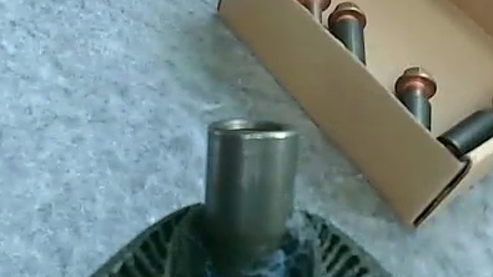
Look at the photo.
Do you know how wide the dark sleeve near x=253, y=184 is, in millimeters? 17 millimeters.
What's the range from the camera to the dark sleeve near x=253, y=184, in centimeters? 10.3 centimeters.
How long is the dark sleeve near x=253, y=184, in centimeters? 2.9 centimeters.
